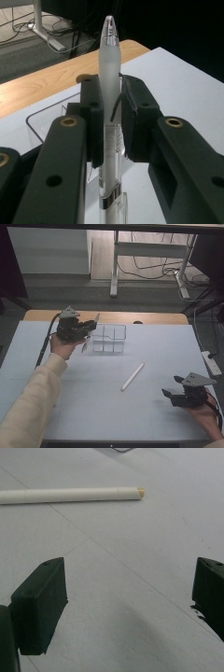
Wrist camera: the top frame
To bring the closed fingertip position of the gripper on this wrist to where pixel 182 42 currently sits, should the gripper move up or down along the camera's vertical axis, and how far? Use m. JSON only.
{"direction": "up", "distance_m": 0.368}

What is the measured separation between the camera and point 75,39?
1.78m

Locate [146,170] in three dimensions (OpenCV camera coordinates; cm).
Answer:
(4.8, 8.2, 28.8)

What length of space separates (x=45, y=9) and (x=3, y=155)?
1980 millimetres

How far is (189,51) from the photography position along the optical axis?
1.10 metres

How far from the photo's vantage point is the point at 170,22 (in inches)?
44.63

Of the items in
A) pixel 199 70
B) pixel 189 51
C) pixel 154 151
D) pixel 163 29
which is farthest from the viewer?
pixel 163 29

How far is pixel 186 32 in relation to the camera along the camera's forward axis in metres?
1.08

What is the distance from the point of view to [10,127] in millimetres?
290

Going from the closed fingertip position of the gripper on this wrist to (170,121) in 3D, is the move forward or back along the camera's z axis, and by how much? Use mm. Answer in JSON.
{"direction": "back", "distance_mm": 26}

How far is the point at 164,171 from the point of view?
0.08m

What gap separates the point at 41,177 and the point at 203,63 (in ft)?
3.78

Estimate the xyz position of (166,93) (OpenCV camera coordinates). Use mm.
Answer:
(110, -37, 423)

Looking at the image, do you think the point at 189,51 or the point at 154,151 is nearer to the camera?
the point at 154,151

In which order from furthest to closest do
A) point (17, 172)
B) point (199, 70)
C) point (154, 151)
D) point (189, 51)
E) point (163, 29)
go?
point (163, 29) → point (189, 51) → point (199, 70) → point (154, 151) → point (17, 172)

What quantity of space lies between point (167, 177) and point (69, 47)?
174.5cm

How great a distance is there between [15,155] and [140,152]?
2.04 inches

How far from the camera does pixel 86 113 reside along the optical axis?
84 mm

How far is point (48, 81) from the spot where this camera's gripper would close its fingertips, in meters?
0.33

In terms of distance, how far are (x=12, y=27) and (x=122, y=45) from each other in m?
1.56

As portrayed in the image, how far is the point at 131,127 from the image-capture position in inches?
3.45

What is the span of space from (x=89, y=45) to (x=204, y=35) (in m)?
1.01

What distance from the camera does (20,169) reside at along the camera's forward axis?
62mm

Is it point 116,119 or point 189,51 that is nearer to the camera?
point 116,119

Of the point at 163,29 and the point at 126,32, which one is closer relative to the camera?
the point at 163,29

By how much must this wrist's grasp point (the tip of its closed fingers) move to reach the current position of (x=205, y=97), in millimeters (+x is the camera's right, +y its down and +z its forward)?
(201, -26, 335)

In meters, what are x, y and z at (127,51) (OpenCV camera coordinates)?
(0.041, -0.163, 0.554)
